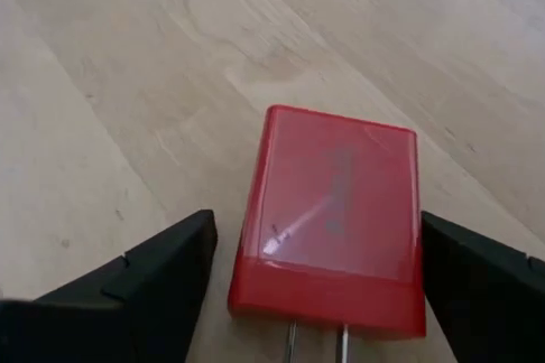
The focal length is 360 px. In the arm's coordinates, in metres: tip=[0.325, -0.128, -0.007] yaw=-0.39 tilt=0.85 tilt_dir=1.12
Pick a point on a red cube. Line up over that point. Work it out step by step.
Red cube: pixel (329, 223)
Going straight down, the gripper lands at: (309, 223)
Gap right in the picture ≈ 0.000 m
Gap up in the picture ≈ -0.008 m
Picture right, in the arm's axes = (cos(yaw), sin(yaw)) = (cos(-0.39), sin(-0.39)) = (0.925, -0.380)
Picture up, in the arm's axes = (-sin(yaw), cos(yaw)) = (0.380, 0.925)
Move = gap right × picture right + gap up × picture up = 0.000 × (0.925, -0.380) + (-0.008) × (0.380, 0.925) = (-0.003, -0.007) m
Target = tip + move = (0.325, -0.128) + (-0.003, -0.007) = (0.322, -0.135) m
Distance to move = √((-0.003)² + (-0.007)²) = 0.008 m
Lined up before moving (within 0.02 m)? 0.008 < 0.02, so yes
